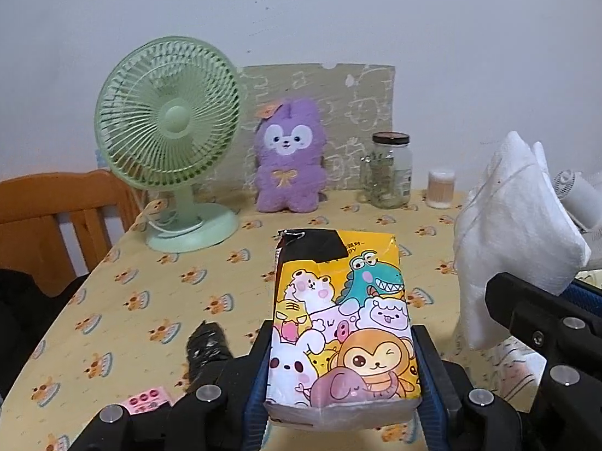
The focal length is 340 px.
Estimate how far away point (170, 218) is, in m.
0.535
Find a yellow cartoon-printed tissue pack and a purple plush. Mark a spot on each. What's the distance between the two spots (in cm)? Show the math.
Yellow cartoon-printed tissue pack: pixel (342, 365), depth ~ 9.5 cm
Purple plush: pixel (290, 138), depth ~ 59.7 cm
Gap in the image plane ~ 24.9 cm
Depth gap = 59.7 - 9.5 = 50.2 cm
Straight-line distance = sqrt(gap in the image plane**2 + depth gap**2) = sqrt(24.9**2 + 50.2**2) = 56.0 cm
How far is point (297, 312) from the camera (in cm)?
10.9
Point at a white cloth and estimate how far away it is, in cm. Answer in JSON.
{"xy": [515, 227], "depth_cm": 11.6}
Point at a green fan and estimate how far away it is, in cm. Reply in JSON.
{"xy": [169, 106], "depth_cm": 36.0}
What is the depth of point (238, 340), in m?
0.325
